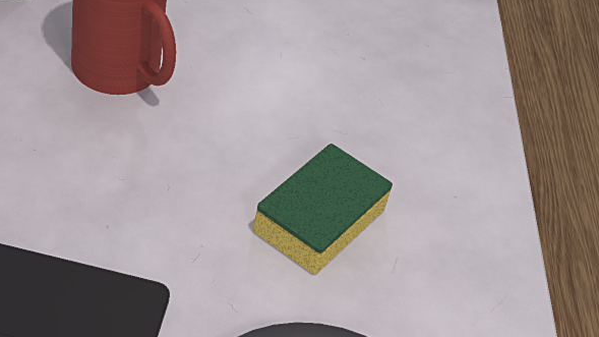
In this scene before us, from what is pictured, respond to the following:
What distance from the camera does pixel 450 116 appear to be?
3.127ft

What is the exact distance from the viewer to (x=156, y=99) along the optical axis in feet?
2.999

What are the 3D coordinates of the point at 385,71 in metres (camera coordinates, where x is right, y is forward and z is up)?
(0.071, 0.979, 0.079)

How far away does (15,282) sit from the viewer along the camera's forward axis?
76.4 centimetres

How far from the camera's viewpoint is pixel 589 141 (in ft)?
7.150

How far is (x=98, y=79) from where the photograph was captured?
2.957 ft

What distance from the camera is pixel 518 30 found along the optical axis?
2374mm

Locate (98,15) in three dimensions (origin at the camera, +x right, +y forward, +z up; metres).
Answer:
(-0.146, 0.857, 0.111)

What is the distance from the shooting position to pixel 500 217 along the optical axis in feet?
2.903

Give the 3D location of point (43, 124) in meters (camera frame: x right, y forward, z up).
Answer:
(-0.191, 0.876, 0.033)

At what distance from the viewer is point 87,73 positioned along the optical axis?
35.50 inches

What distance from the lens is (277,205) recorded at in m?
0.818
